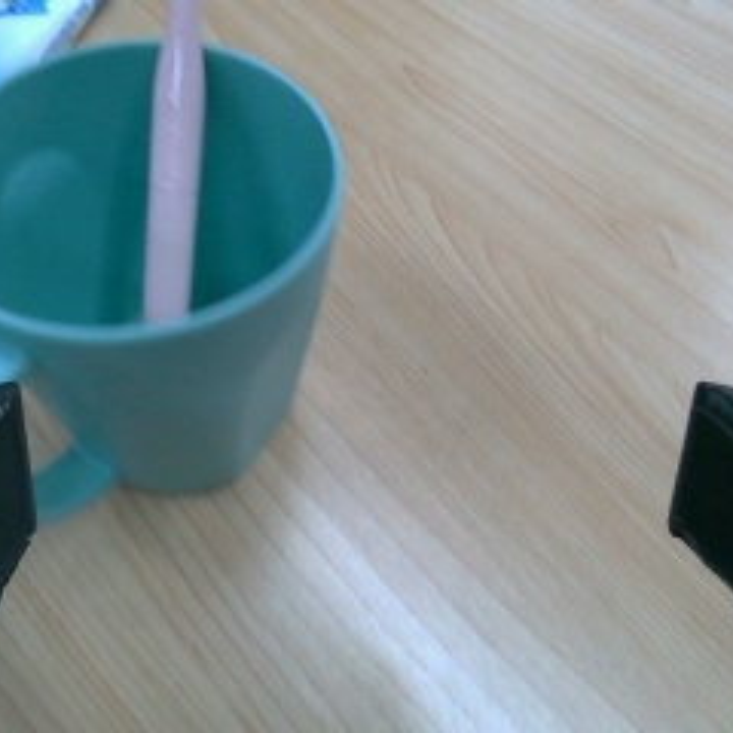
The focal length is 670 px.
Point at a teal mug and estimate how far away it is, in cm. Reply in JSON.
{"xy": [169, 392], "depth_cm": 14.1}
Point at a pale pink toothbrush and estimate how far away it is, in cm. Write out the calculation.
Pixel: (178, 77)
Opposite edges: (150, 159), (199, 161)
Size in pixels = √((199 - 150)² + (161 - 159)²) = 49 px
Actual size ≈ 1.2 cm
Distance = focal length × actual size / size in pixels = 670 × 1.2 / 49 = 16.4 cm
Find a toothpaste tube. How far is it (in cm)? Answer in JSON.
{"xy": [16, 32], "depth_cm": 28.7}
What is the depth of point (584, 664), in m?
0.18
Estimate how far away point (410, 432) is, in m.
0.22
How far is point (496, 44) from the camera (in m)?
0.33
